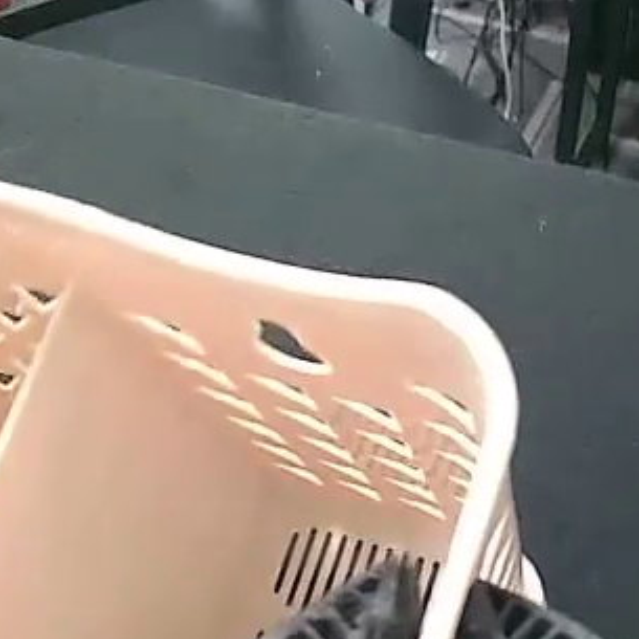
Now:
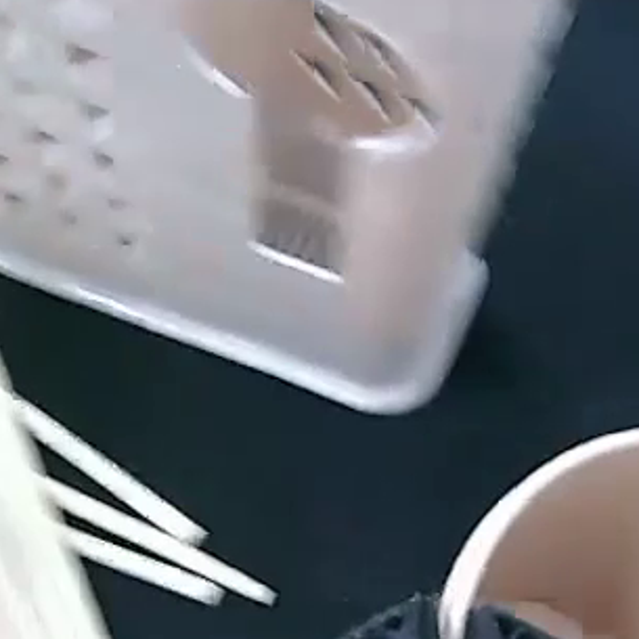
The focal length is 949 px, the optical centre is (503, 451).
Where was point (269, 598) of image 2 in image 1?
out of view
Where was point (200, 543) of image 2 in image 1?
out of view
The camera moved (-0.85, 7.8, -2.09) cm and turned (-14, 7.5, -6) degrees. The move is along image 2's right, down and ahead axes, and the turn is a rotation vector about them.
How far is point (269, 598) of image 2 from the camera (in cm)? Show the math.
Same point in image 1: out of view, so can't triangulate
Depth by eye ≈ 26.1 cm
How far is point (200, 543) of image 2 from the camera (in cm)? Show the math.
Same point in image 1: out of view, so can't triangulate
Depth by eye ≈ 26.2 cm
